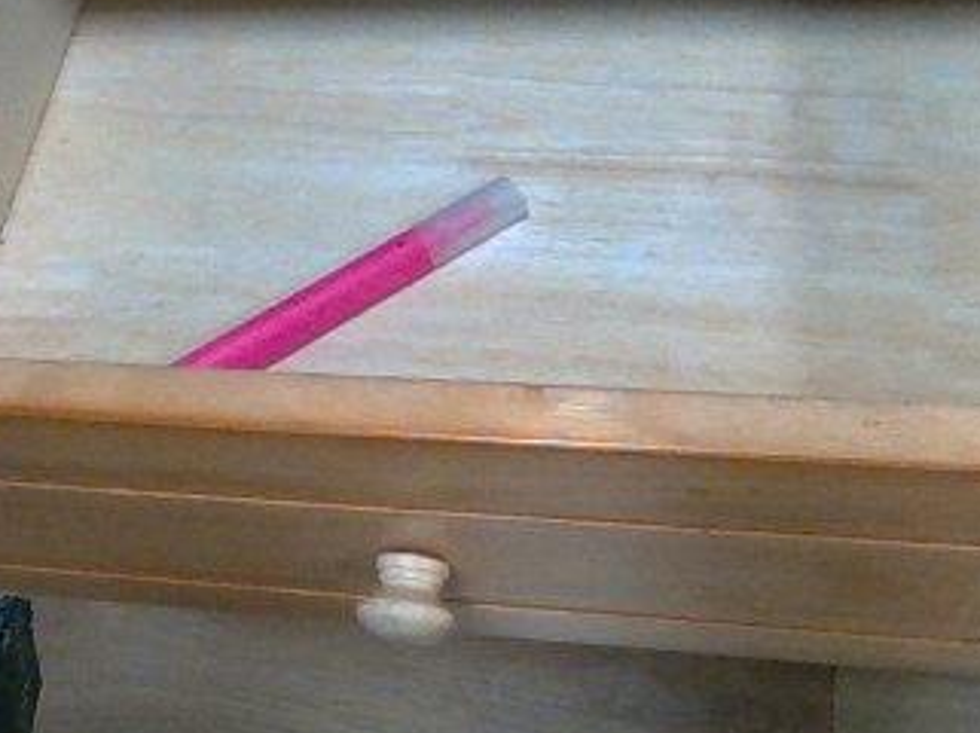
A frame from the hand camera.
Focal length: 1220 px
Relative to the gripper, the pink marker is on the left.
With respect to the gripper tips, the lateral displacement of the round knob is 0.011 m left.
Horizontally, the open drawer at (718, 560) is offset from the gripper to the right.
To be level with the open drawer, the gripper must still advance 0.141 m.
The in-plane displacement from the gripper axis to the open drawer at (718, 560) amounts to 0.061 m right and 0.109 m down.
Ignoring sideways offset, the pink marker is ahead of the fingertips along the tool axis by 0.261 m.
